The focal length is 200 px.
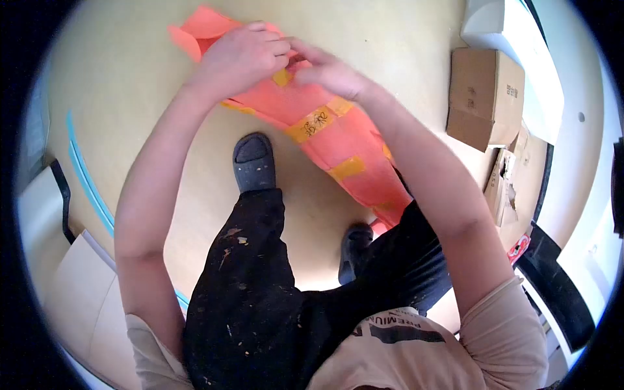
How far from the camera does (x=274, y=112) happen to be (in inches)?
14.24

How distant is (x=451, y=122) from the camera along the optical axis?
49.4 cm

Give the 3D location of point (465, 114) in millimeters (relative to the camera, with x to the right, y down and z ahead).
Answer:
(406, -211, 438)

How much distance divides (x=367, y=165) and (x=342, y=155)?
65mm

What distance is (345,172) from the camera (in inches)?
17.79

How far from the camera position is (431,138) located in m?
0.235

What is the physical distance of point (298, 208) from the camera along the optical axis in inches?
24.68

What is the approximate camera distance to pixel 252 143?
1.497 ft

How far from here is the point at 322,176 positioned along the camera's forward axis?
2.014ft

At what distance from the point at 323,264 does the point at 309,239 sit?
14.1cm

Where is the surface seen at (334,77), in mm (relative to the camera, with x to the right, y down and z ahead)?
(14, -141, 227)

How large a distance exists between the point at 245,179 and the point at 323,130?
22.7 cm

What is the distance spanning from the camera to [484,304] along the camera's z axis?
0.129 m

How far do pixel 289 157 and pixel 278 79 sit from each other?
0.274 m

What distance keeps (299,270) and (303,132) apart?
54.5 centimetres

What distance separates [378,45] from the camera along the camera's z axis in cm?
41.1

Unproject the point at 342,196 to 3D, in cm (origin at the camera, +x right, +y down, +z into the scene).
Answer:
(6.2, 2.5, 65.4)
